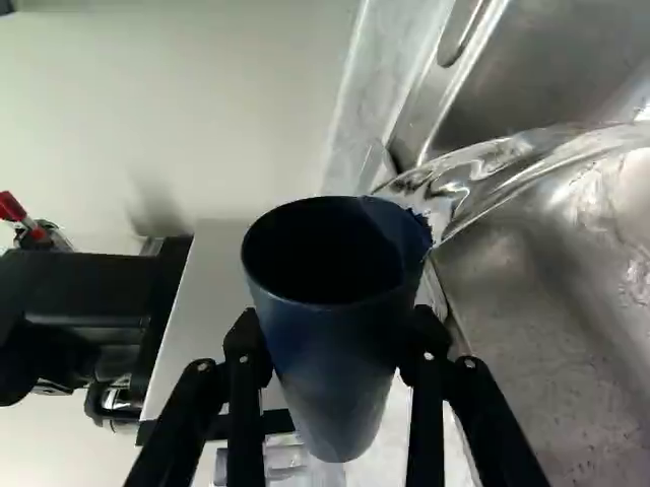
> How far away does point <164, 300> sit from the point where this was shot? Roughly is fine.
40 cm
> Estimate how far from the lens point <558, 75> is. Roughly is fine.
24 cm
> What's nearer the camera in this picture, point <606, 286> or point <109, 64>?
Point <606, 286>
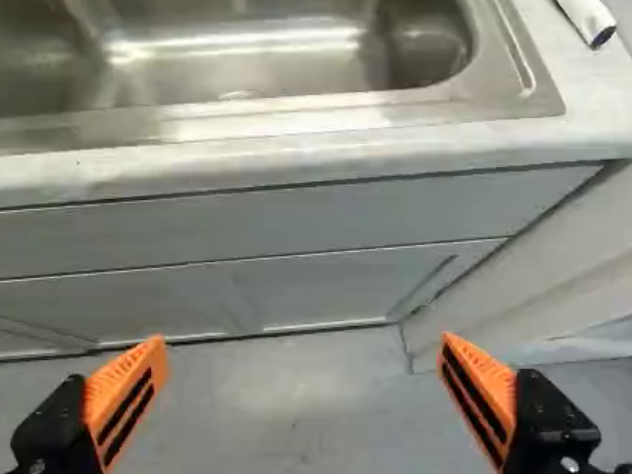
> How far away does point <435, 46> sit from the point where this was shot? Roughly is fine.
44 cm
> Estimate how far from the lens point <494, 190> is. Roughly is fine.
37 cm
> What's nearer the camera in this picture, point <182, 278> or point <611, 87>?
Point <611, 87>
